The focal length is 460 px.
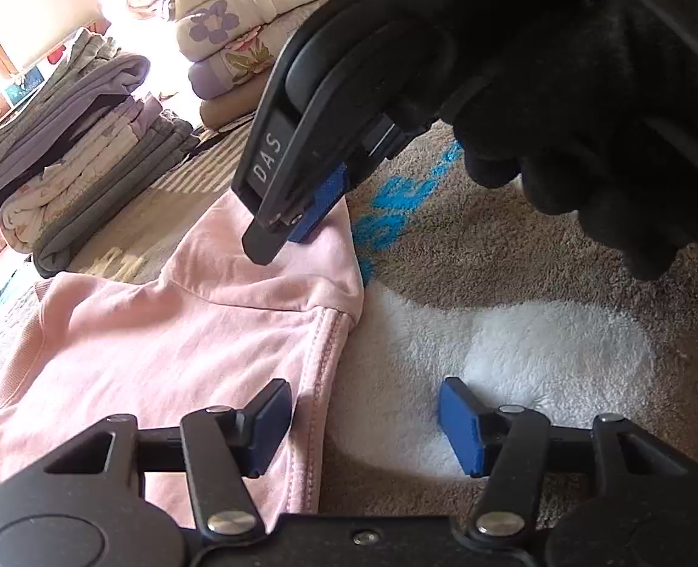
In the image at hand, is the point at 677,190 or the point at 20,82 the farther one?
the point at 20,82

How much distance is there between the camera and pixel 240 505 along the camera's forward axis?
0.064 m

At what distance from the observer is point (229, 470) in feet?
0.245

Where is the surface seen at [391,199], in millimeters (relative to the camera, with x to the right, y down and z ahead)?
(22, -44, 235)

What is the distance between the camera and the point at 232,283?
229 mm

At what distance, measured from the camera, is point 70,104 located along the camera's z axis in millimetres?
410

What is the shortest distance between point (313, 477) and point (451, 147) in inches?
7.46

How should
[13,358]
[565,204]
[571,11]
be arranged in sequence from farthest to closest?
[13,358]
[565,204]
[571,11]

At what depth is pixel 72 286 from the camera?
0.309 metres

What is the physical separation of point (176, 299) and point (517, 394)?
0.633 ft

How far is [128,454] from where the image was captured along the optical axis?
0.077m

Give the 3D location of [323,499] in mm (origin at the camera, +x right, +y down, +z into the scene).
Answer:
(-9, 73, 141)

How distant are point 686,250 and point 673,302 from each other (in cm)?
2.8

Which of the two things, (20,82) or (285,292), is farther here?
(20,82)

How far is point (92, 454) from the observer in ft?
0.256

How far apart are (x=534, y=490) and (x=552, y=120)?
3.29 inches

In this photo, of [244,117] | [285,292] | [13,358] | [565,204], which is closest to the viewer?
[565,204]

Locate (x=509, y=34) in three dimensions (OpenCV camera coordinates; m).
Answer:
(0.037, -0.059, 0.091)

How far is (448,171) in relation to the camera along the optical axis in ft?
0.756

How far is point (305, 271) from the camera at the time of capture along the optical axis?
8.29 inches

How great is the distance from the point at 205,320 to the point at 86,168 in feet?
1.156

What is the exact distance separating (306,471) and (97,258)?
37.6 centimetres
